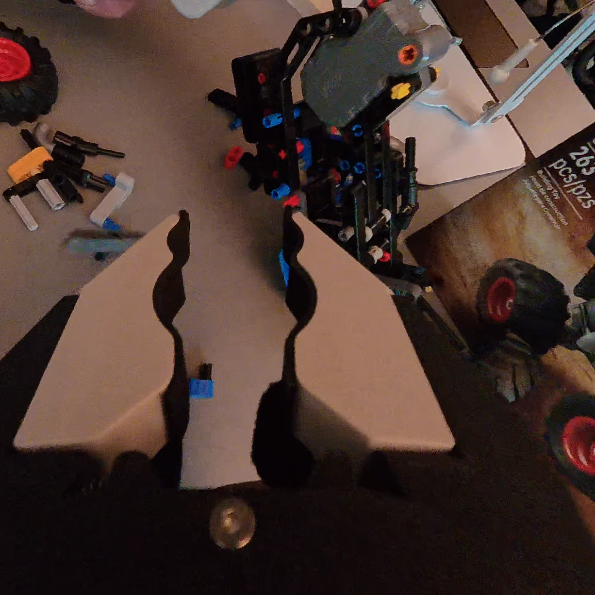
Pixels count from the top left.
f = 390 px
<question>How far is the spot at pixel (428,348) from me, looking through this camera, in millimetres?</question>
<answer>87 millimetres.</answer>
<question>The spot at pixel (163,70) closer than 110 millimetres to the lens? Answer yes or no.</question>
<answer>No.</answer>
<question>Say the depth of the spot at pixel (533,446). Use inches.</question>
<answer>2.8 inches.</answer>
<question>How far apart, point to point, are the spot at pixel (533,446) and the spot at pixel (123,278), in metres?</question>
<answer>0.087 metres.</answer>
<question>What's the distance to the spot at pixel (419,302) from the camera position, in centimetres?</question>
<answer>26.9 centimetres.</answer>
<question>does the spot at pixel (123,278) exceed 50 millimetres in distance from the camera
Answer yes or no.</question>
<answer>Yes.</answer>
